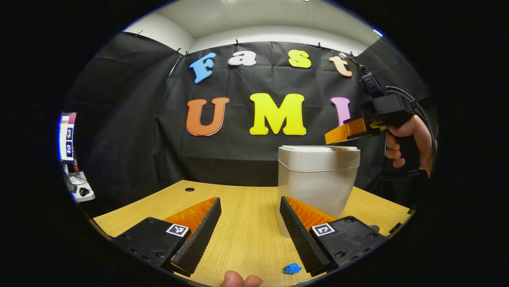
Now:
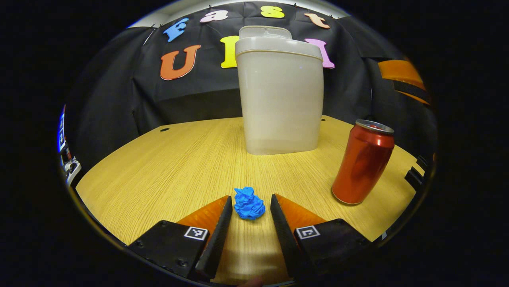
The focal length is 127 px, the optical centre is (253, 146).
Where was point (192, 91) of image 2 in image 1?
[220, 155]
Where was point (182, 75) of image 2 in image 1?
[210, 133]
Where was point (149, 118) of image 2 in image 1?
[172, 170]
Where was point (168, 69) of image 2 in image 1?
[195, 121]
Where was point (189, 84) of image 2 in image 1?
[217, 146]
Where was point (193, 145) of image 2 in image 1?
[231, 226]
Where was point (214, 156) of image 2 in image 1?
[256, 242]
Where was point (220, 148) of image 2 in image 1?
[259, 234]
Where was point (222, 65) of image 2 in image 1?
[251, 131]
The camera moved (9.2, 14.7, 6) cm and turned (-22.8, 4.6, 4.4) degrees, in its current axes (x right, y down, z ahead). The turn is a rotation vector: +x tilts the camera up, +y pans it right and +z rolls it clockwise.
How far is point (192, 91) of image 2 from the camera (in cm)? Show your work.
In image 1: (220, 155)
Lens distortion: too large to triangulate
Depth by eye ≈ 58.5 cm
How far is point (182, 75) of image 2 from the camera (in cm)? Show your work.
In image 1: (210, 133)
Lens distortion: too large to triangulate
Depth by eye ≈ 53.9 cm
